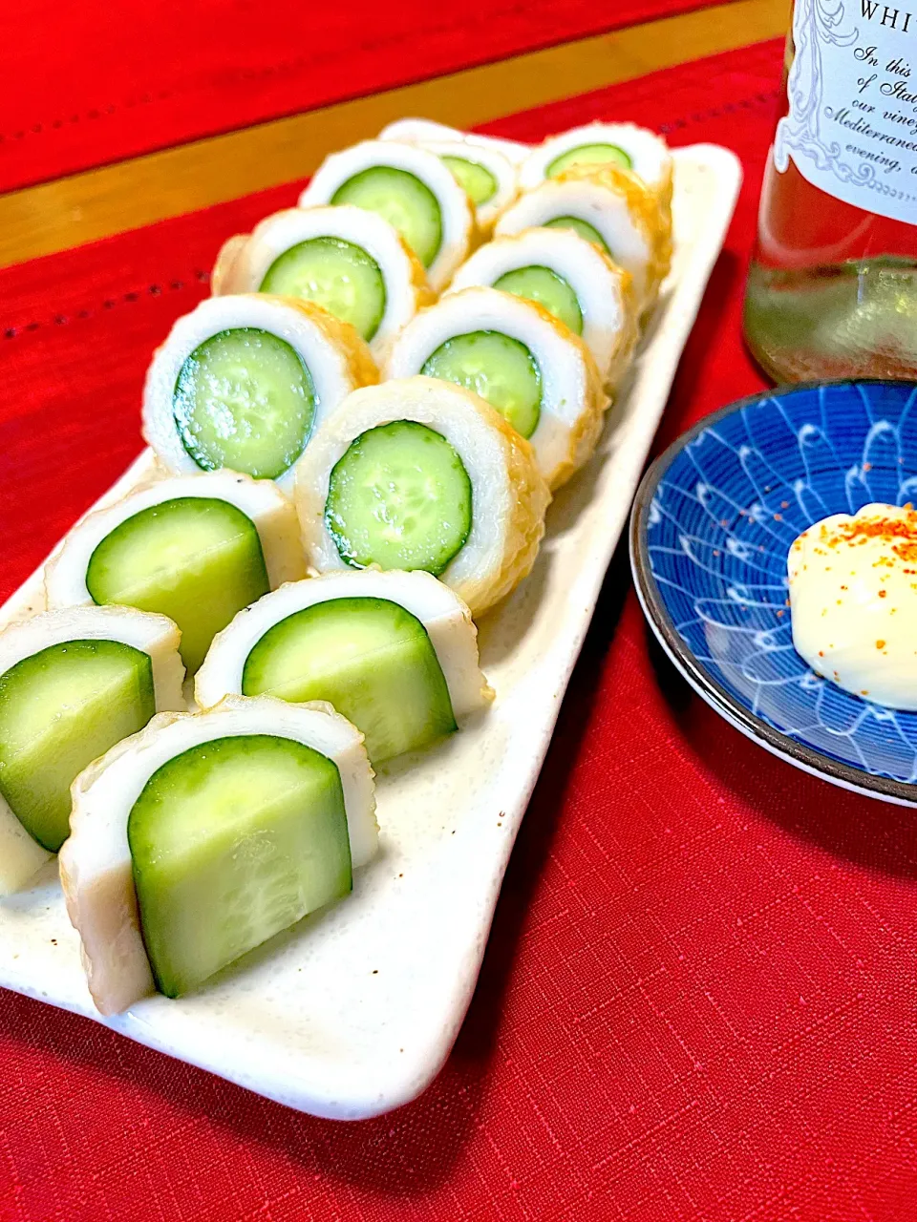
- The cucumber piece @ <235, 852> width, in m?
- 0.020 meters.
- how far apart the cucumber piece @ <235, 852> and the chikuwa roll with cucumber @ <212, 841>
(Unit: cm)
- 0.3 centimeters.
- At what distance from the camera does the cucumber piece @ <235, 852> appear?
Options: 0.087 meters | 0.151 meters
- 0.151 meters
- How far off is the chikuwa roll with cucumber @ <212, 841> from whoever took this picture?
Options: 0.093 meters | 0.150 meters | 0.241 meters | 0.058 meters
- 0.150 meters
